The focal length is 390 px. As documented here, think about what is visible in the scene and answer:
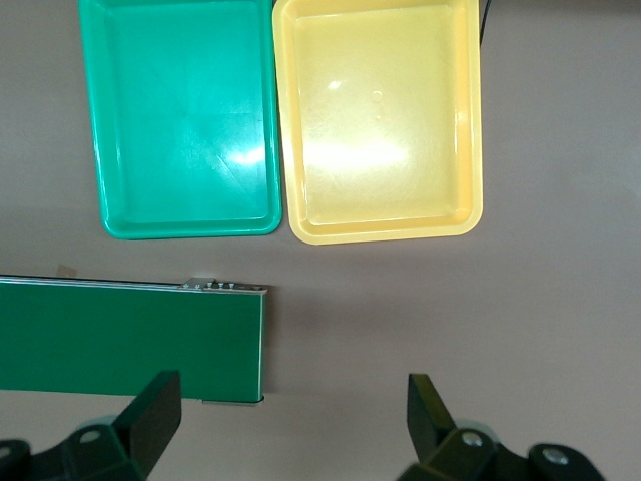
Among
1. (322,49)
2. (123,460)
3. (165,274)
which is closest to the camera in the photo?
(123,460)

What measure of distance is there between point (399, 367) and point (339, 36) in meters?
0.484

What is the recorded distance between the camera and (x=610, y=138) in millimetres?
541

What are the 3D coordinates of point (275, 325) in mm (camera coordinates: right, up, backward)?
(-70, -124, -579)

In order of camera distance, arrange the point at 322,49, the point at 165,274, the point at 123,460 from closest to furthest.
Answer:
the point at 123,460 < the point at 322,49 < the point at 165,274

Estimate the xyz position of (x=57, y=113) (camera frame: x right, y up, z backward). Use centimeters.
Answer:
(-37.6, 18.2, -54.3)

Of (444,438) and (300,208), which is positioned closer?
(444,438)

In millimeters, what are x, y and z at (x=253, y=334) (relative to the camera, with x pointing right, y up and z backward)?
(-91, -122, -513)

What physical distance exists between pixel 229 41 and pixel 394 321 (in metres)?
0.460

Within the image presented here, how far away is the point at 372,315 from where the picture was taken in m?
0.576

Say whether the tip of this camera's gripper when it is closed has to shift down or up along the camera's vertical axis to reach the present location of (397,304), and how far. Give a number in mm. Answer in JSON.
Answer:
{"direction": "down", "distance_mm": 32}

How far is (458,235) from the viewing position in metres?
0.560

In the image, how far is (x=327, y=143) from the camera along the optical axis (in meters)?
0.544

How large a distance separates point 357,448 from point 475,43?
1.997ft

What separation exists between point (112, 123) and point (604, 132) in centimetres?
69.2

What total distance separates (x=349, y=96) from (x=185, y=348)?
1.334ft

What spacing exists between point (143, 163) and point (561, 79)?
598 mm

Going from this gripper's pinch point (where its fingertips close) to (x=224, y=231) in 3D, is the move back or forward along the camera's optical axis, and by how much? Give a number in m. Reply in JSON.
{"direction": "forward", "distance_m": 0.376}

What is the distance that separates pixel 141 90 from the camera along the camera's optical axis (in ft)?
1.765

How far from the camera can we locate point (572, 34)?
0.525 metres

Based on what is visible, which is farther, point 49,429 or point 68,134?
point 49,429

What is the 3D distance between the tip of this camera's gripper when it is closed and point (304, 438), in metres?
0.504

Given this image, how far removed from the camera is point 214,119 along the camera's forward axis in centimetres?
54.2

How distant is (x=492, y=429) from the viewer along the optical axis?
599 mm

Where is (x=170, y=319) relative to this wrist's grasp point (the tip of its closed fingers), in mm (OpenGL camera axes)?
(-189, -41, -343)

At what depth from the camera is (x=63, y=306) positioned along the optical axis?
505 millimetres

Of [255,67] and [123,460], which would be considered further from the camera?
[255,67]
